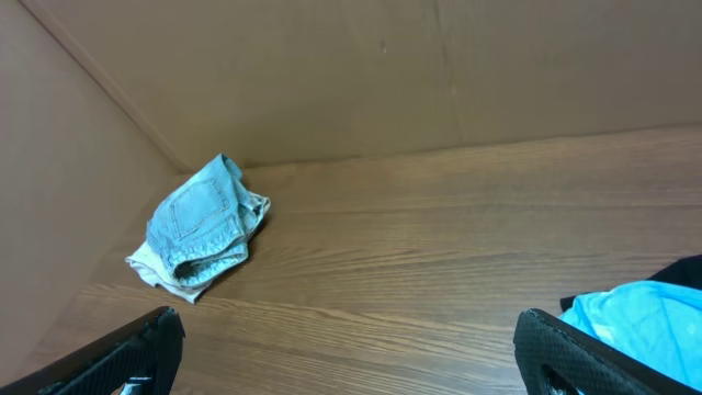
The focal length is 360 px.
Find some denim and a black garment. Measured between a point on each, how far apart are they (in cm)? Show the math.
Denim: at (201, 226), depth ≈ 76.7 cm
Black garment: at (681, 273), depth ≈ 44.0 cm
Difference in the image plane ≈ 73.3 cm
Depth difference = 76.7 - 44.0 = 32.7 cm
Distance = sqrt(difference in the image plane^2 + depth difference^2) = sqrt(73.3^2 + 32.7^2) = 80.3 cm
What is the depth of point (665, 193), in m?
0.53
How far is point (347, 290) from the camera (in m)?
0.62
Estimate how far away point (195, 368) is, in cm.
62.0
